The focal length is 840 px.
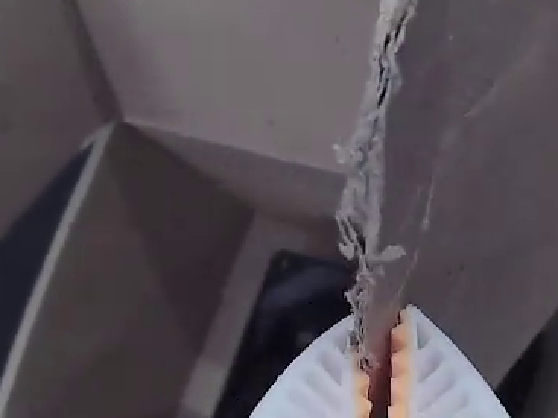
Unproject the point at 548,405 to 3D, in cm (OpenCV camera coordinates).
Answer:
(8.6, 6.4, 25.5)

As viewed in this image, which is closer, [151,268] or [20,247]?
[151,268]

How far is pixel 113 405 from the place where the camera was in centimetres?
29.5

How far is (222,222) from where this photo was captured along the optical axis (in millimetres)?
323

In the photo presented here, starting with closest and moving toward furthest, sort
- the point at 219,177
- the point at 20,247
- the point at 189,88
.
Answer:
the point at 189,88 < the point at 219,177 < the point at 20,247

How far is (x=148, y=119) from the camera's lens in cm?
26.3

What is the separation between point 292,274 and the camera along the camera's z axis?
286mm

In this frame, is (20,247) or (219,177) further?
(20,247)

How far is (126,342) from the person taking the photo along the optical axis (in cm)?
29.5

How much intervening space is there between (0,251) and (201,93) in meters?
0.240

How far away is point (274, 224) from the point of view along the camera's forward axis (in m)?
0.333

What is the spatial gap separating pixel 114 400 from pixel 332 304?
8.9 cm

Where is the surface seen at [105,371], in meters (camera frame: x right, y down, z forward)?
(-0.063, 0.058, 0.289)

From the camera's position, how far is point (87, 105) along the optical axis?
254 mm

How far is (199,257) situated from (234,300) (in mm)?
26

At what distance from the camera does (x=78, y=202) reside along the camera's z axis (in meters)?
0.263

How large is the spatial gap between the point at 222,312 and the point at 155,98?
112mm

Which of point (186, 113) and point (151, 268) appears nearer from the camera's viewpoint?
point (186, 113)

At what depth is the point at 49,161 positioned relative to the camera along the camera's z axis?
0.252 metres

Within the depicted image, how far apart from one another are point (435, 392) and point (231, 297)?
216mm

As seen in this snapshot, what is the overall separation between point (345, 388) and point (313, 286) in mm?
156

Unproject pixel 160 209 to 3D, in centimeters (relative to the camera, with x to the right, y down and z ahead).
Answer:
(-4.2, 0.0, 29.2)

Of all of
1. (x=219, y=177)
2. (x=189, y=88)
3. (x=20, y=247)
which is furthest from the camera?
(x=20, y=247)
